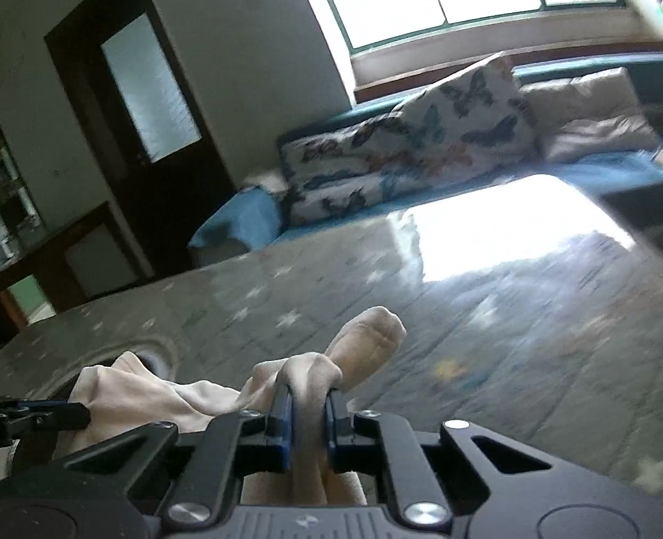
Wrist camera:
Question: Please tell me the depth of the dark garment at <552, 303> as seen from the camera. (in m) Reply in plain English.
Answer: I can't spot any dark garment.

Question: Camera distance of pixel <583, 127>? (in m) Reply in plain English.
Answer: About 1.38 metres from the camera.

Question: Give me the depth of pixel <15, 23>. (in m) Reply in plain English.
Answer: Roughly 1.77 metres.

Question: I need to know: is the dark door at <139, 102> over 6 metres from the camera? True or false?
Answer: False.

